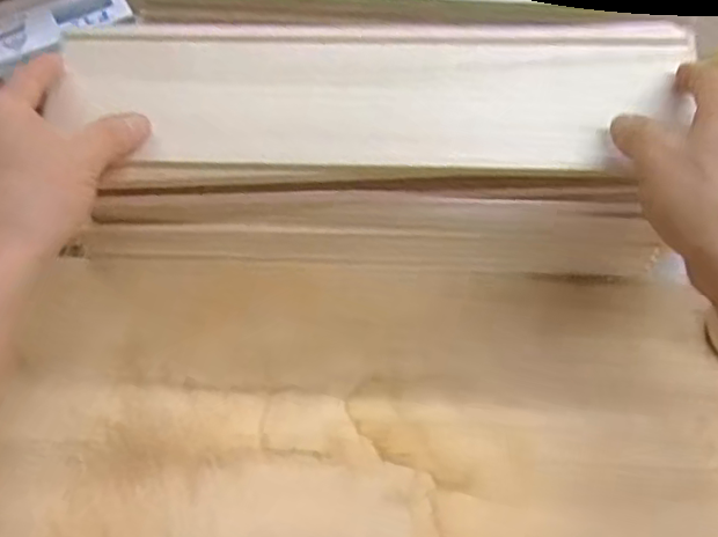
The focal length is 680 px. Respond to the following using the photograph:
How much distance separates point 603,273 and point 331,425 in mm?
202

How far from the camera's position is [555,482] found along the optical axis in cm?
37.3

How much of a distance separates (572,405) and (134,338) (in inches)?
10.74

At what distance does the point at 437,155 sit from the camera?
39.5 centimetres

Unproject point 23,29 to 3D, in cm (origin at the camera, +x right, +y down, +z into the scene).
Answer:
(-28.8, -20.5, 58.3)

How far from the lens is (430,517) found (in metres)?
0.370

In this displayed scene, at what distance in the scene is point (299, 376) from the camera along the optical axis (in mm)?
419

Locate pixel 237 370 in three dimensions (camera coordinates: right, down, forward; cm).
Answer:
(-7.5, 6.4, 42.3)

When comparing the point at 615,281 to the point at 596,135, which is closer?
the point at 596,135

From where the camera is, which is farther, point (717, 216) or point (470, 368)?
point (470, 368)

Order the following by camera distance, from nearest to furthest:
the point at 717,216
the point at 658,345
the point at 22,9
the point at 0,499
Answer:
the point at 717,216, the point at 0,499, the point at 658,345, the point at 22,9

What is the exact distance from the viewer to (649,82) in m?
0.388

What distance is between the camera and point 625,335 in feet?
1.420

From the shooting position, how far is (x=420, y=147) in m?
0.399

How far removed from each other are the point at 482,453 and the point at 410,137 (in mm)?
188

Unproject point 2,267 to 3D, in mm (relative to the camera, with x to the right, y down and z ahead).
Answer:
(-157, 0, 300)

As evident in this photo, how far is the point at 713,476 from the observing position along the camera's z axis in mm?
374

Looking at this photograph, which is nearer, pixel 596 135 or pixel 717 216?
pixel 717 216

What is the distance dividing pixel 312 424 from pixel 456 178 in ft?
0.549

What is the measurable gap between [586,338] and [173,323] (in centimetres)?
26.4

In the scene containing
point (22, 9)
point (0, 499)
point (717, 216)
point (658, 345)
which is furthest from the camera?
point (22, 9)

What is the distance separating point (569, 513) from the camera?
36.4 centimetres

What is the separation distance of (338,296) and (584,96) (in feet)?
0.627
